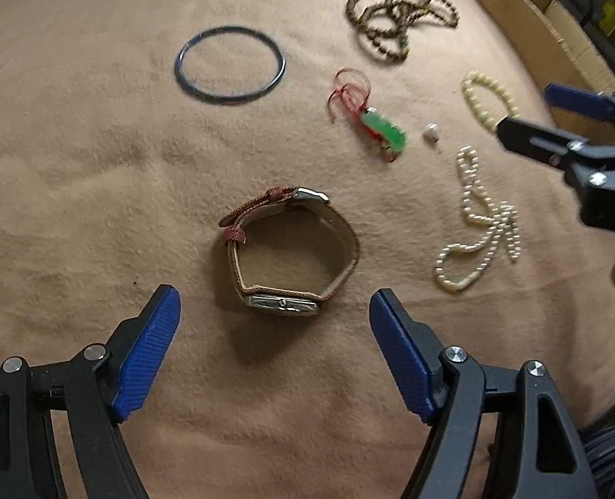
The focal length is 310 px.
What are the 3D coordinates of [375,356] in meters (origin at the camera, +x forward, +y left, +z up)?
(0.145, -0.034, -0.054)

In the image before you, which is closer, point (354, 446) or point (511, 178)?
point (354, 446)

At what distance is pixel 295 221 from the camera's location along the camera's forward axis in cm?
15.1

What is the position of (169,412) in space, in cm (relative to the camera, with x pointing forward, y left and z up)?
(12.3, 6.2, -8.1)

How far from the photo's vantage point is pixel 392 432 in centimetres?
13.8

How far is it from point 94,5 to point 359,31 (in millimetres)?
237

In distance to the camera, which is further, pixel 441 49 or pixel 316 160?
pixel 441 49

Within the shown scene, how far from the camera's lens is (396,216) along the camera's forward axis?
161 millimetres

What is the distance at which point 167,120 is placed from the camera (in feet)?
0.489

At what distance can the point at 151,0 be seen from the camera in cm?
16.8

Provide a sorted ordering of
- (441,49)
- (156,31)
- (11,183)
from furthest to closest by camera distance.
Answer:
(441,49) > (156,31) > (11,183)

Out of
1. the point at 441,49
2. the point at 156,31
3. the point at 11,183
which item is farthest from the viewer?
the point at 441,49

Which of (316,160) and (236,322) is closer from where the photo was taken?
(236,322)

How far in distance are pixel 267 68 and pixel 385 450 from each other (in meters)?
0.232

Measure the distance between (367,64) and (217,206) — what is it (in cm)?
14.1

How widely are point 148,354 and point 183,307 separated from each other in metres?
0.052

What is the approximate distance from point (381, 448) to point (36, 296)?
7.84 inches

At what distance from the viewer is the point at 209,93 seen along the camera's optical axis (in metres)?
0.156

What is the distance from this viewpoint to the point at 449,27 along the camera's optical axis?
218mm

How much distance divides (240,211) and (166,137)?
0.066 meters

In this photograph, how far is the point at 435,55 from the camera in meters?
0.199

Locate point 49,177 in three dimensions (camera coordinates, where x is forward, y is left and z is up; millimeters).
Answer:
(129, 149, 38)

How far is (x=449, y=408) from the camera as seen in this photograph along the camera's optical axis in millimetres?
62
